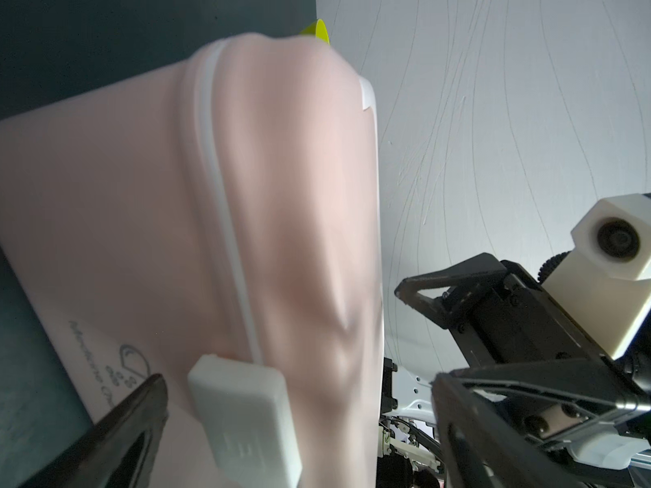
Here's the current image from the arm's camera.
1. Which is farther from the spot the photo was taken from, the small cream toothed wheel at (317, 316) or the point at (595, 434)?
I'd need a view that shows the small cream toothed wheel, and this one doesn't.
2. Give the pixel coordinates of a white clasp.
(245, 392)
